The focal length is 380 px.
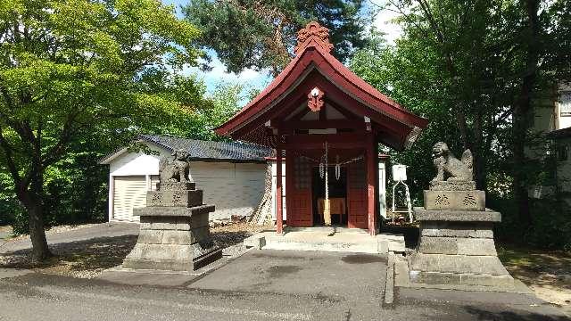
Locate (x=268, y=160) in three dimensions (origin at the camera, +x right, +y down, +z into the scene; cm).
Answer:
(-77, -2, 1775)

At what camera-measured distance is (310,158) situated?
474 inches

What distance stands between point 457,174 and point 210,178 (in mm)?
13482

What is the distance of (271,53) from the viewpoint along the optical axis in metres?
20.0

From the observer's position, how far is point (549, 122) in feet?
69.5

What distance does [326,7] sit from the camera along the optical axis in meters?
21.4

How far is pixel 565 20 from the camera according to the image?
11.5m

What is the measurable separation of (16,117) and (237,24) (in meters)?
13.6

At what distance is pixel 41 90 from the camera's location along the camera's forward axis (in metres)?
7.66

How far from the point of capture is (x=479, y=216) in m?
6.88

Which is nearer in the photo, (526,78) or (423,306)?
(423,306)

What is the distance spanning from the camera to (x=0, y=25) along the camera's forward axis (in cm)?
840

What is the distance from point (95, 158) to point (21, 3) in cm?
1579

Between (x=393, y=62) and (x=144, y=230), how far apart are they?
1520cm

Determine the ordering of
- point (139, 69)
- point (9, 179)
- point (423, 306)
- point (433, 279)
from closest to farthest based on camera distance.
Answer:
point (423, 306) < point (433, 279) < point (139, 69) < point (9, 179)

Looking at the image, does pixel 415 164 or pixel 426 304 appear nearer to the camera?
pixel 426 304

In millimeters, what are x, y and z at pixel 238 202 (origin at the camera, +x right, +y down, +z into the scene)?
(-2497, 2259, 20328)

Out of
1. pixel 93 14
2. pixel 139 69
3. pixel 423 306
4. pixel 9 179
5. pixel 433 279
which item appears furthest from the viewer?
pixel 9 179

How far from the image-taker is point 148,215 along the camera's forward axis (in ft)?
27.6

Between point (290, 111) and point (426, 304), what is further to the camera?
point (290, 111)

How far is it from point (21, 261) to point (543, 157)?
17.0 metres

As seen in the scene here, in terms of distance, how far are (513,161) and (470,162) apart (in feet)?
23.9

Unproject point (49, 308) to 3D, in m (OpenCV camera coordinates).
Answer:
(-3.73, 2.33, 6.02)
